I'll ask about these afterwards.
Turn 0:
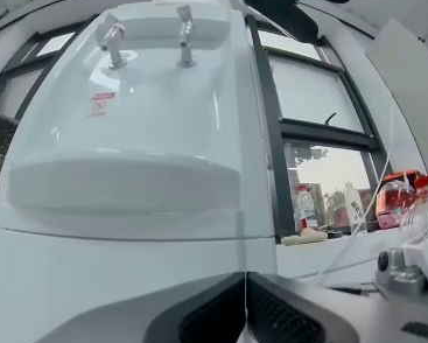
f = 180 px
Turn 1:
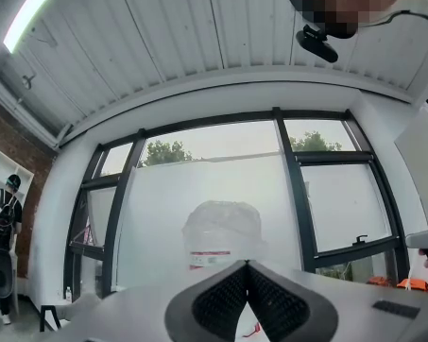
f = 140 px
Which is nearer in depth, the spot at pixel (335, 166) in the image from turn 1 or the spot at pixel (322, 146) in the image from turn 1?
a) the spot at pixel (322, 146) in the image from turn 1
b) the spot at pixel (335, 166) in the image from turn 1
b) the spot at pixel (335, 166) in the image from turn 1
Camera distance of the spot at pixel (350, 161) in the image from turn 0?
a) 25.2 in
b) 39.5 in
b) 39.5 in
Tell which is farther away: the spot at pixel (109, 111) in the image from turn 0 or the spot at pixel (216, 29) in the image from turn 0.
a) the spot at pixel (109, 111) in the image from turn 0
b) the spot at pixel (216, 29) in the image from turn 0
b) the spot at pixel (216, 29) in the image from turn 0
